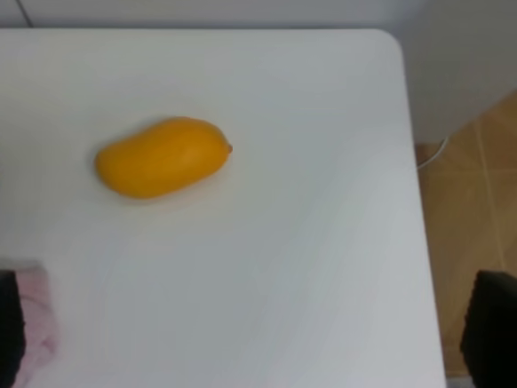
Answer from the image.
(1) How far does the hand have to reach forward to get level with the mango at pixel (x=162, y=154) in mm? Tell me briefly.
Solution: 351 mm.
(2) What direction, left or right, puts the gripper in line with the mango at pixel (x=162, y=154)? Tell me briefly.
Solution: Left, judging by the image.
